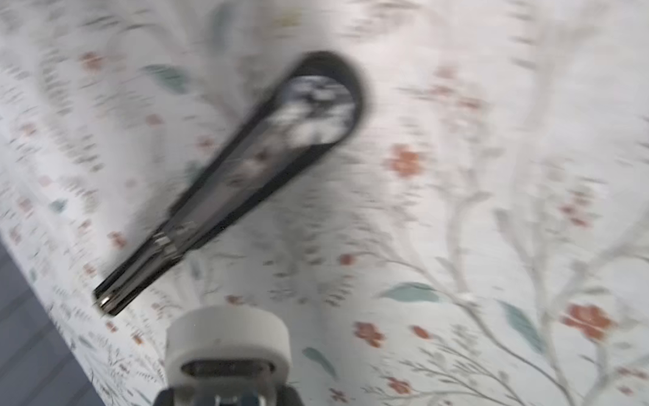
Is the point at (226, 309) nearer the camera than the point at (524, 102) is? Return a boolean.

True

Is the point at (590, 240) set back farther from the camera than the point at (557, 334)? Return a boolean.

False

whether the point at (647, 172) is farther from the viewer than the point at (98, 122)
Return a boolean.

False

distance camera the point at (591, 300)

18.5 centimeters.

